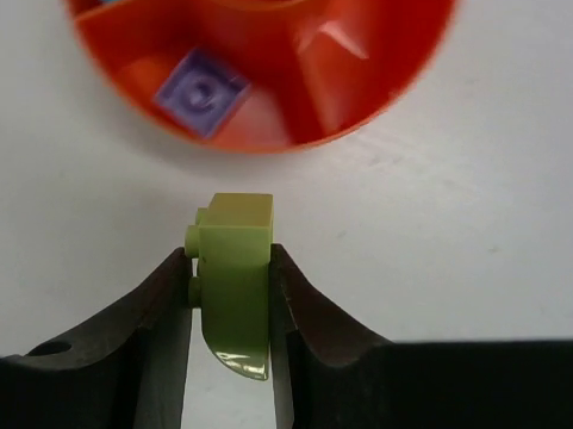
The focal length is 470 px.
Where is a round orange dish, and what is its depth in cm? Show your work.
Position in the image: (325, 1)
Edge pixels: (76, 29), (444, 29)
Size in the image = 444 - 76 = 368 px
True size ≈ 13.3 cm
Distance = focal length · true size / size in the image = 470 · 13.3 / 368 = 17.0 cm
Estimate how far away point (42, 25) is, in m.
0.26
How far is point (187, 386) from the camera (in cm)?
26.9
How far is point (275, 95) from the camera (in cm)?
22.9
